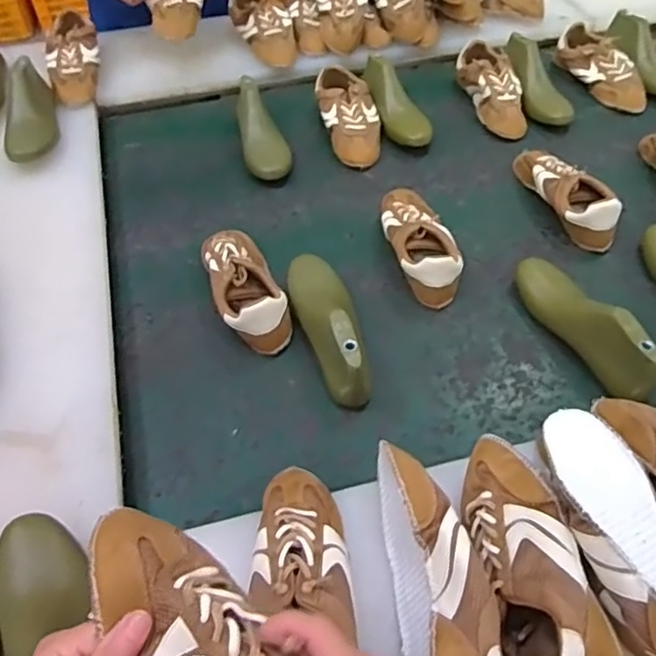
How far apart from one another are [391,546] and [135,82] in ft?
3.189

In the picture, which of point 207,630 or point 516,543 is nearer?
point 207,630

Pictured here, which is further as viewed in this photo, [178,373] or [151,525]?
[178,373]

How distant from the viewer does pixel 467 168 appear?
1.029 metres

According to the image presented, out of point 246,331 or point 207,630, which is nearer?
point 207,630

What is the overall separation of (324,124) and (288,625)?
2.961ft

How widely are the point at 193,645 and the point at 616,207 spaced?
784 millimetres

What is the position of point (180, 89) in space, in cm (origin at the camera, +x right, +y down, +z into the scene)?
(-28.4, -45.7, 115.7)

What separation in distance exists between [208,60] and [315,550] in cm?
100.2

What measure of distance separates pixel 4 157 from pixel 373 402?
0.695 metres

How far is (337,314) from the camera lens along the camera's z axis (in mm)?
711

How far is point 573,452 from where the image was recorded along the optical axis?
537 millimetres

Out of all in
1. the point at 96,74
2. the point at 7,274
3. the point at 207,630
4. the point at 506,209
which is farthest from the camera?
the point at 96,74

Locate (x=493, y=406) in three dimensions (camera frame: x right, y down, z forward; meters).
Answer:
(0.199, 0.095, 0.727)

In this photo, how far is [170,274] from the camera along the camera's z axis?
0.874m

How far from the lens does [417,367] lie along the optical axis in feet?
2.522

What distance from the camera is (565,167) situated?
92.6 cm

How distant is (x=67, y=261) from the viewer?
0.811 m

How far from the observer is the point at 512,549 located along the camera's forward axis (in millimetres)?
509

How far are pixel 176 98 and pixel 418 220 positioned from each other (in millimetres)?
582

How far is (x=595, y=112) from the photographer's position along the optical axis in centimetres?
112.4

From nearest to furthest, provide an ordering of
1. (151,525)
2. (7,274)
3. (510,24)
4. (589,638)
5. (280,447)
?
(151,525) → (589,638) → (280,447) → (7,274) → (510,24)

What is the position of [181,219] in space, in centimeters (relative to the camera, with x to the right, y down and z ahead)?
(-22.9, -17.0, 94.6)
